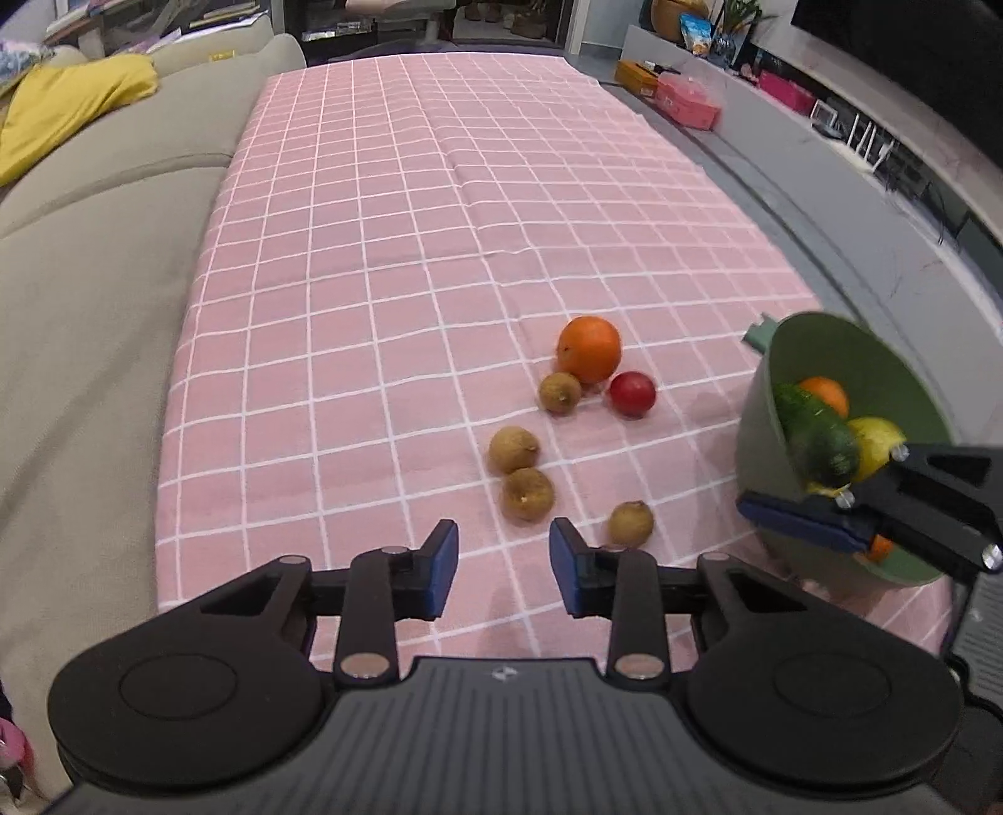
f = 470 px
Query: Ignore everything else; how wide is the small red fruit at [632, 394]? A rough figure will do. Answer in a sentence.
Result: Side to side, the width of the small red fruit at [632, 394] is about 32 mm.
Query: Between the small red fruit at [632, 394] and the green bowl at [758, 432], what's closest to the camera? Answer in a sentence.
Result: Of the two, the small red fruit at [632, 394] and the green bowl at [758, 432], the one nearest the camera is the green bowl.
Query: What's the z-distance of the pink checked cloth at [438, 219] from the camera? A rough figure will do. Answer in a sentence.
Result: In camera coordinates, the pink checked cloth at [438, 219] has a depth of 398 mm.
